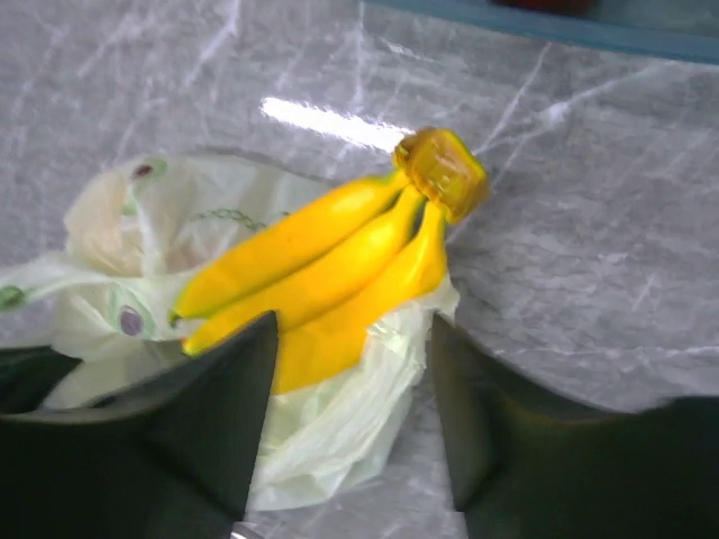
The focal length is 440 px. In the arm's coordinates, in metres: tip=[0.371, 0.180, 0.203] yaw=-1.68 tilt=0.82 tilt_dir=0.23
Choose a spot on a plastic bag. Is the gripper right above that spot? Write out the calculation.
Plastic bag: pixel (153, 218)
Spot straight below the gripper: (432, 275)
Error right in the picture ≈ -0.192 m
Error up in the picture ≈ 0.034 m
Picture right, in the arm's axes = (cos(yaw), sin(yaw)) = (cos(-1.68), sin(-1.68)) = (-0.109, -0.994)
Picture up, in the arm's axes = (-sin(yaw), cos(yaw)) = (0.994, -0.109)
Move = error right × picture right + error up × picture up = -0.192 × (-0.109, -0.994) + 0.034 × (0.994, -0.109) = (0.055, 0.187) m
Target = tip + move = (0.371, 0.180) + (0.055, 0.187) = (0.426, 0.367) m
Distance to move = √(0.055² + 0.187²) = 0.195 m
Lined up (within 0.02 m)? 0.195 ≥ 0.02, so no
